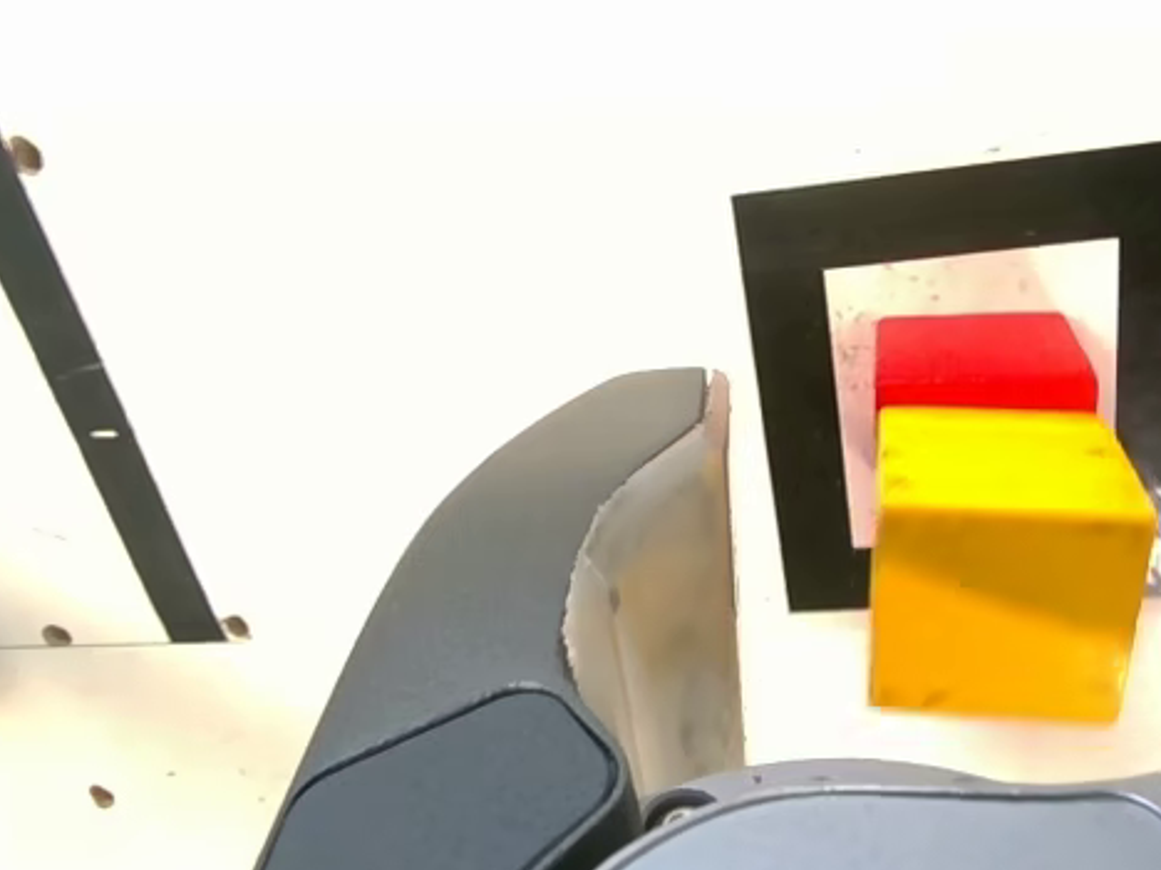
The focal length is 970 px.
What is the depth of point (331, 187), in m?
0.222
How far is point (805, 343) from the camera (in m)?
0.220
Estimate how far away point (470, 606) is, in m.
0.082
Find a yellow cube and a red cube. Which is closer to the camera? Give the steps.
Yellow cube: at (1015, 524), depth ≈ 14.4 cm
Red cube: at (1010, 358), depth ≈ 18.4 cm
Depths: 14.4 < 18.4
Closer to the camera: yellow cube
